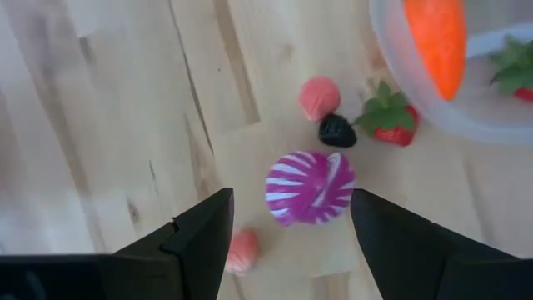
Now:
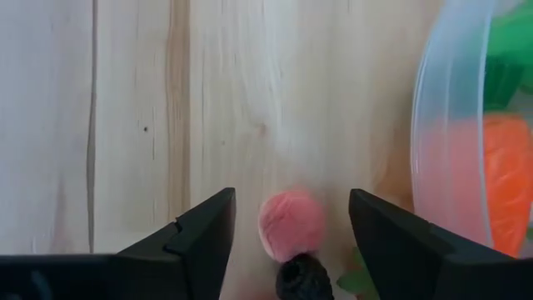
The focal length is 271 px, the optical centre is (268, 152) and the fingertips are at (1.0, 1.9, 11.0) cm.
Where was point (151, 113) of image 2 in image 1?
[220, 59]
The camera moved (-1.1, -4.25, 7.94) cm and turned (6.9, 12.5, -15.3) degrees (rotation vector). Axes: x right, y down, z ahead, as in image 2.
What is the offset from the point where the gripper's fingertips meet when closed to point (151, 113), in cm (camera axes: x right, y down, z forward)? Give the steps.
Match in image 1: (220, 59)
Lens distortion: small
Corrected for the turn = (220, 59) rotated by (-6.9, -12.5, 15.3) degrees = (182, 73)
Disparity in y = 73 − 113 = -40 px
Pixels from centre = 73 − 152 = -79 px
Depth = (focal length × move down − pixels from centre × move ahead) / disparity = (271 × (-4.25) − (-79) × 7.94) / (-40) = (-1151.75 − (-627.26)) / (-40) = -524.49 / (-40) = 13.1 cm
Right of the camera = (x − centre x) × depth / focal length = (151 − 268) × 13.1 / 271 = -5.7 cm
Down from the camera = (y − centre y) × depth / focal length = (113 − 152) × 13.1 / 271 = -1.9 cm
Offset = (right, down, depth) − fingertips = (-5.7, -1.9, 13.1) − (1.0, 1.9, 11.0) = (-6.7, -3.8, 2.1) cm
Between the fingers? no
